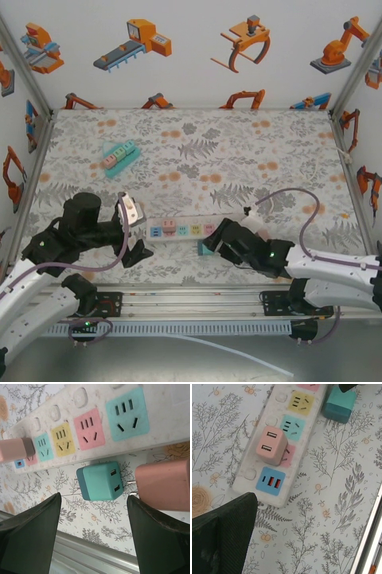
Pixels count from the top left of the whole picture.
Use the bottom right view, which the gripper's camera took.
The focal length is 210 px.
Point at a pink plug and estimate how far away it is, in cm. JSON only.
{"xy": [270, 443], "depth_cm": 25.6}
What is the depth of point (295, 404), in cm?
31.6
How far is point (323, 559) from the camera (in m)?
0.305
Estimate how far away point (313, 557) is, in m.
0.305
